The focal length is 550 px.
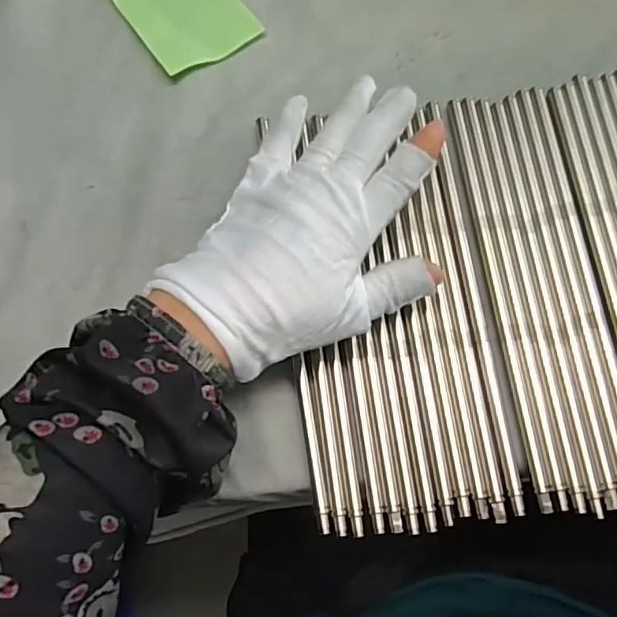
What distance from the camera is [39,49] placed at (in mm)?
361

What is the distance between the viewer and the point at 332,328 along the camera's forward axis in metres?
0.241

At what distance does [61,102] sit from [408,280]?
0.240 metres

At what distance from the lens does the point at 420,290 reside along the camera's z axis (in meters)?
0.256

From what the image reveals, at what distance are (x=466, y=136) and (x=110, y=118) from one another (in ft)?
0.680

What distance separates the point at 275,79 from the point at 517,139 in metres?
0.148

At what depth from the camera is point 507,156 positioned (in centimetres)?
30.3

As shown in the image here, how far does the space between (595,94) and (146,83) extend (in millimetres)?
263

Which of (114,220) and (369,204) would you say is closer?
(369,204)

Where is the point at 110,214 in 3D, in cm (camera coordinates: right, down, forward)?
(-10.9, -5.1, 31.9)

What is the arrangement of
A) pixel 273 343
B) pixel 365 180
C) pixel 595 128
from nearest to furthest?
pixel 273 343
pixel 365 180
pixel 595 128

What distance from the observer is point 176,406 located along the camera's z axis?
0.668 ft

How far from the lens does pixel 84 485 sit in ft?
0.663

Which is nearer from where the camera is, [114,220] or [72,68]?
[114,220]

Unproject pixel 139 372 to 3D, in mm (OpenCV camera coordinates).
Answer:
(-61, 24, 203)

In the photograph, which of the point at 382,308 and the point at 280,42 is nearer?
the point at 382,308

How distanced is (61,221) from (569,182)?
28.2 cm

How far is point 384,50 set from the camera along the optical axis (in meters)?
0.341

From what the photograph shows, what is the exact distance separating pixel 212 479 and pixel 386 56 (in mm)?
265

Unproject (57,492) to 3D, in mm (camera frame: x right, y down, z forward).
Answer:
(-89, 66, 198)

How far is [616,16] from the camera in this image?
0.333 metres

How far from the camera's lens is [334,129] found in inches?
11.36

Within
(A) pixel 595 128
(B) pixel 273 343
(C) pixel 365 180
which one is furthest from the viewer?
(A) pixel 595 128
